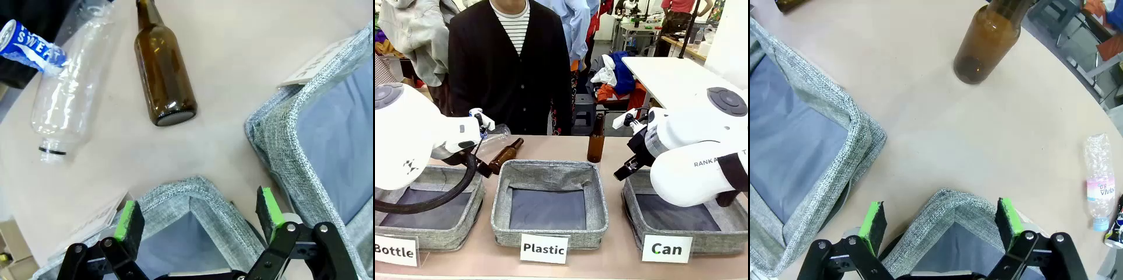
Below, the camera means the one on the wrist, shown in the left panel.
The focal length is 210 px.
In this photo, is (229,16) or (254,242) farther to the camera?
(229,16)

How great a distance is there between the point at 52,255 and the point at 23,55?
32.9 cm

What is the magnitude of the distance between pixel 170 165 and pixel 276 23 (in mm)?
249

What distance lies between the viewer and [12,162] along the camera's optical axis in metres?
0.31

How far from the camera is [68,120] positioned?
0.23m

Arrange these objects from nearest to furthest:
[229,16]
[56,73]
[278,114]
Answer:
[278,114] < [56,73] < [229,16]

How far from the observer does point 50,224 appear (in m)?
0.28

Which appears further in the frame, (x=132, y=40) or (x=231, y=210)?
(x=132, y=40)

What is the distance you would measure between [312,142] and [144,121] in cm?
21.4

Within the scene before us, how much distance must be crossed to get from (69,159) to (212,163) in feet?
0.69

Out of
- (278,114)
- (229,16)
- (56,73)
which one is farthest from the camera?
(229,16)

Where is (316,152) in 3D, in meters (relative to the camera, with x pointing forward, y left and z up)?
(0.226, -0.159, -0.011)

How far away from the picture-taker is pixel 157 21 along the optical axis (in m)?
0.24

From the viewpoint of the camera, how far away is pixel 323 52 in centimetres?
23.4

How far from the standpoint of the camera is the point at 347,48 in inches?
4.89

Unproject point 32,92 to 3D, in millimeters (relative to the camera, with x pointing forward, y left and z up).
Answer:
(316, 291, 96)

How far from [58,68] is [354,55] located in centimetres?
32.9

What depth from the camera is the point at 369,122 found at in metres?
0.21

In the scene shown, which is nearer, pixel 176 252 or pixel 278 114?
pixel 278 114

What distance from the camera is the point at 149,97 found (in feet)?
0.74

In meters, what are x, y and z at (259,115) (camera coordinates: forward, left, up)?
(0.243, -0.087, 0.034)

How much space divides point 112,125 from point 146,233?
15.2 cm

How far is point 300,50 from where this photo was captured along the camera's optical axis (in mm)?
244
